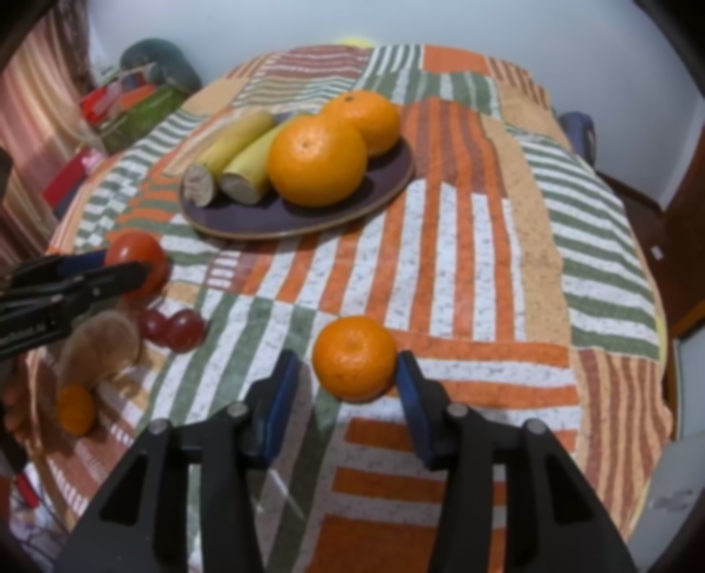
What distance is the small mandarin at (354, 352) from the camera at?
about 105 mm
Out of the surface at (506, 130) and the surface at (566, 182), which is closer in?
the surface at (566, 182)
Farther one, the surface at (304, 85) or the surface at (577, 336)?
the surface at (304, 85)
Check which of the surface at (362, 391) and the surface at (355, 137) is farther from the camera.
the surface at (355, 137)
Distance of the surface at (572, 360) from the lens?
about 108 mm
